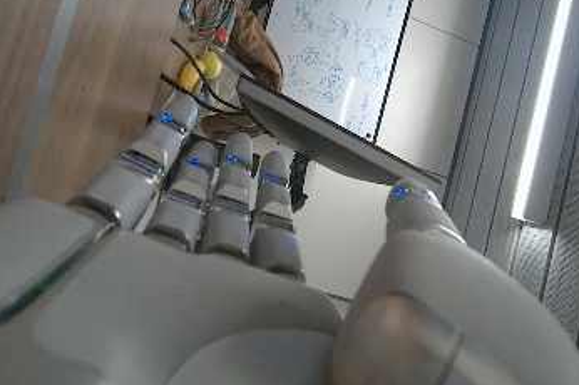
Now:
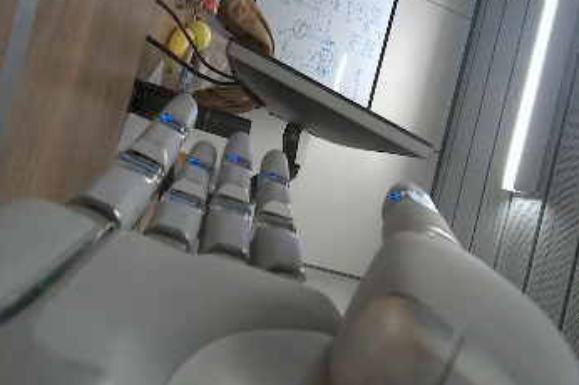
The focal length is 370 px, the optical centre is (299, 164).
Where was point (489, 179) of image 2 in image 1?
[498, 210]
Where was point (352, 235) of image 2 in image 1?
[360, 260]
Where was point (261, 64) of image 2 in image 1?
[269, 99]
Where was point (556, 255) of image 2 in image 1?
[570, 285]
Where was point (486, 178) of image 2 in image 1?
[494, 208]
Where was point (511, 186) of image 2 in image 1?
[520, 215]
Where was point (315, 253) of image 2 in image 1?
[321, 280]
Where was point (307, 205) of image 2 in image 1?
[314, 229]
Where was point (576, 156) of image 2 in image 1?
out of view
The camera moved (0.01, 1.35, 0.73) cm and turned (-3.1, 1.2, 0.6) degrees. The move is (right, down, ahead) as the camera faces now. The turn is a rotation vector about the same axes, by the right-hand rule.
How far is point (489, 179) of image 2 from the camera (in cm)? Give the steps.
Same point in image 1: (498, 210)
Lens distortion: small
Without the rotation = (498, 210) rotated by (3.1, -1.2, -0.6) degrees = (488, 187)
Disparity in y = 187 - 179 = 8 px, too small to triangulate
Depth: about 201.6 cm
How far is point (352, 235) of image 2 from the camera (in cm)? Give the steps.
Same point in image 1: (360, 260)
Lens distortion: small, but non-square pixels can throw off triangulation
Depth: about 242.5 cm
